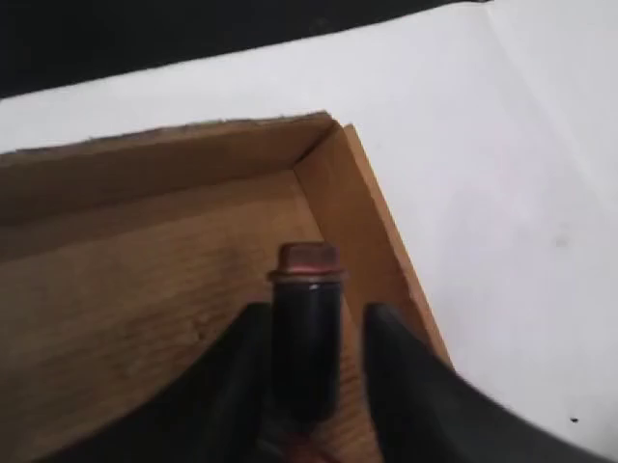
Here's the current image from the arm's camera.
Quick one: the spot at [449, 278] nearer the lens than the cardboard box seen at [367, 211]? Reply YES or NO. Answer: NO.
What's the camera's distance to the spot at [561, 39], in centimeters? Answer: It's 34.9 centimeters away.
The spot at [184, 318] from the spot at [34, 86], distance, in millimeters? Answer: Approximately 107 millimeters.
